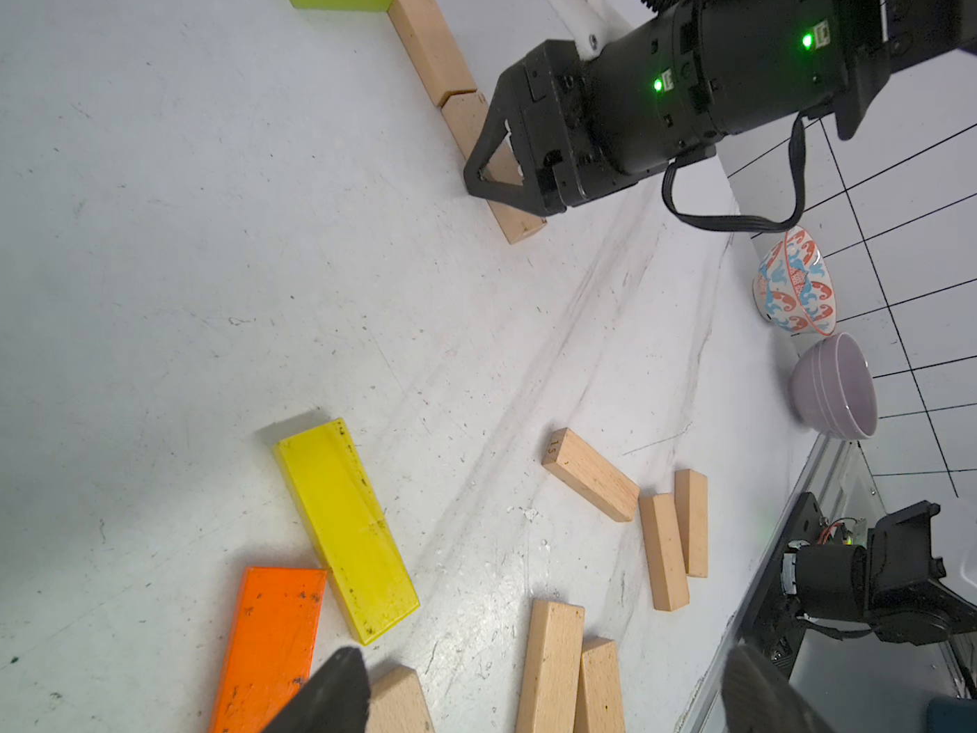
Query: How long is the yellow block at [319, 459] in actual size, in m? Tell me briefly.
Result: Estimated 0.088 metres.
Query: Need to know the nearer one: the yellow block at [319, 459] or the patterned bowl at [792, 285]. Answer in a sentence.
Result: Pretty sure it's the yellow block.
